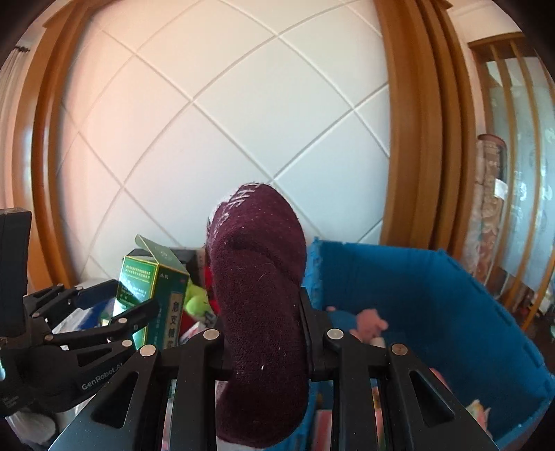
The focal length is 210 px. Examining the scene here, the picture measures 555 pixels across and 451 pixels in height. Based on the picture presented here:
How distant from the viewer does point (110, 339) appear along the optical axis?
0.318ft

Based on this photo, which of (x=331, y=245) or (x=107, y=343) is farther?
(x=331, y=245)

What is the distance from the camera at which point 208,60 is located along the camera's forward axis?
1.841ft

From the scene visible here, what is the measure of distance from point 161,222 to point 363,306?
2.518ft

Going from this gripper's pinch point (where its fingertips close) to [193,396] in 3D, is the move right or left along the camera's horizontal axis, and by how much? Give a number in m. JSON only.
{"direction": "left", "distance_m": 0.024}

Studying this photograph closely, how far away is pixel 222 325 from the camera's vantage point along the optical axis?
8.5 cm

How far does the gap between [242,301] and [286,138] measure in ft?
2.325

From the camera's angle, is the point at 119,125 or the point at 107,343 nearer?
the point at 107,343

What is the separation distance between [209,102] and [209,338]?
776mm

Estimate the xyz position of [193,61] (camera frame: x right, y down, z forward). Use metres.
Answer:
(-0.298, -0.652, 0.555)

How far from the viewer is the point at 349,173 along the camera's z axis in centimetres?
74.2

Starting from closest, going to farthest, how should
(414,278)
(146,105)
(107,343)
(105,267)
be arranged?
(107,343), (414,278), (146,105), (105,267)

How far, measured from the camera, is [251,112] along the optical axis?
64.9cm

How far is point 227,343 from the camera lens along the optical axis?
77 mm

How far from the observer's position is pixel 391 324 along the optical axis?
22.51 inches

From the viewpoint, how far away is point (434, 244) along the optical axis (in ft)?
2.353

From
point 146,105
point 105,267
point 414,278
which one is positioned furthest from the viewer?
point 105,267

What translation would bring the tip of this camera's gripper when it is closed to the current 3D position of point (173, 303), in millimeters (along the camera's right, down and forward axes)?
(-97, 27, 54)

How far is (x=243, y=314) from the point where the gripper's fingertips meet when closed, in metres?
0.048

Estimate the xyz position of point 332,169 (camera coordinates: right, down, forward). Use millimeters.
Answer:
(217, -246, 734)

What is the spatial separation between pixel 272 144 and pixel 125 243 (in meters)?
0.717

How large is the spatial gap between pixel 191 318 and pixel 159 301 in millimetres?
452

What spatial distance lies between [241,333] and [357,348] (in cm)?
4.5

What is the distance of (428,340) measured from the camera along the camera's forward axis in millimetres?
421

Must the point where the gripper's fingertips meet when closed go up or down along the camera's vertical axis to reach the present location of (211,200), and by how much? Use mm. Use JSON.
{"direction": "up", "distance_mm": 166}

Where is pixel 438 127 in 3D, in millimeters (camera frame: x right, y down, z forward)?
(620, -409, 541)
